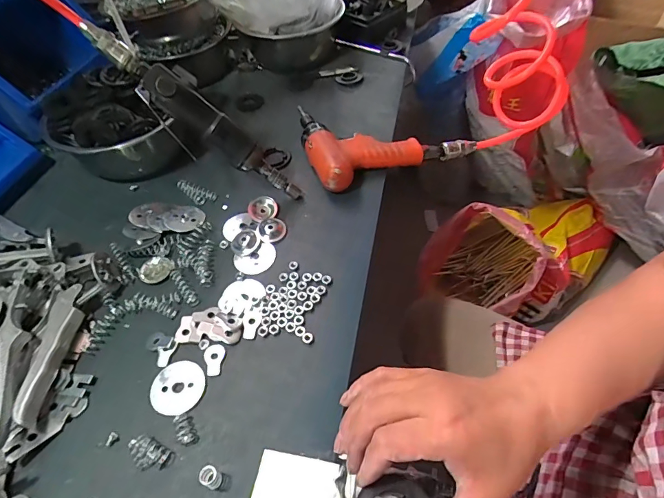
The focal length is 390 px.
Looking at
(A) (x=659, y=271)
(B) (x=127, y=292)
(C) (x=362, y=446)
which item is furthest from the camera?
(B) (x=127, y=292)

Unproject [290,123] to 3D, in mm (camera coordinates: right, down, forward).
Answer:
(-62, -185, 575)

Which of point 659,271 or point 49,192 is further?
point 49,192

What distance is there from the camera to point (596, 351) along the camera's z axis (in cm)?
28.2

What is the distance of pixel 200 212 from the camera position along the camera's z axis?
48.4 centimetres

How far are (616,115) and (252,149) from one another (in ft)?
3.165

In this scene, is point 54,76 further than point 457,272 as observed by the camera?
No

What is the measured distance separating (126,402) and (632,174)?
3.825 ft

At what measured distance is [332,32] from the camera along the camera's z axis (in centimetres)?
70.5

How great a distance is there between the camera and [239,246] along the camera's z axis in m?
0.437

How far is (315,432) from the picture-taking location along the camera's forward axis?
12.45 inches

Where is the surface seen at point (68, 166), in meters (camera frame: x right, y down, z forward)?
(-0.369, -0.115, 0.545)

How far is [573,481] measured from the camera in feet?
1.054

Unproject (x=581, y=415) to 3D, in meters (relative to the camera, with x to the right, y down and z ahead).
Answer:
(0.166, 0.111, 0.260)

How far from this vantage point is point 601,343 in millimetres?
285

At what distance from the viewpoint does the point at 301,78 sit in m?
0.652

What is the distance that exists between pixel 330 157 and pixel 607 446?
39.2 cm

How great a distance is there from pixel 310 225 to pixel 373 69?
35.8 cm

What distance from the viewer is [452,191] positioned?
1.282 meters

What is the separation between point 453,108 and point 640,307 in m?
0.878

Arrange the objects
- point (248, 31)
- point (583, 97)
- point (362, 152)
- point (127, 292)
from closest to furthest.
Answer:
1. point (127, 292)
2. point (362, 152)
3. point (248, 31)
4. point (583, 97)

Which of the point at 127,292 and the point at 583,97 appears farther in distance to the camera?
the point at 583,97

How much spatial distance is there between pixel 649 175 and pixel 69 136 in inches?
46.70
